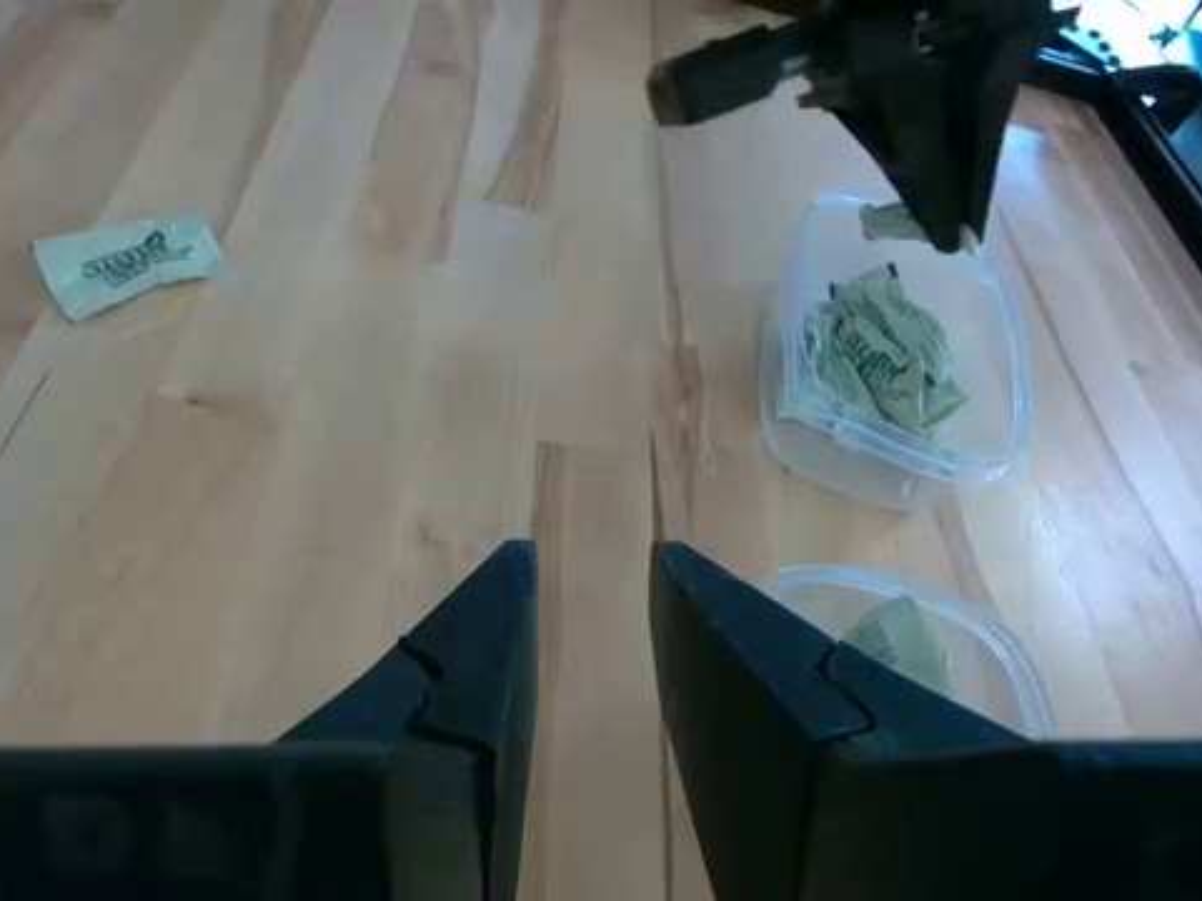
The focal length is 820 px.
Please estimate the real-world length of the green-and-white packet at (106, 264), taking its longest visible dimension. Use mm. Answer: approximately 58 mm
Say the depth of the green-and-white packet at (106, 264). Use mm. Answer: approximately 290 mm
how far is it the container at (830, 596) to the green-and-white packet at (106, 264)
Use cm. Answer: approximately 26.6 cm
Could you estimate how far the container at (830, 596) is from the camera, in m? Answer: approximately 0.224 m
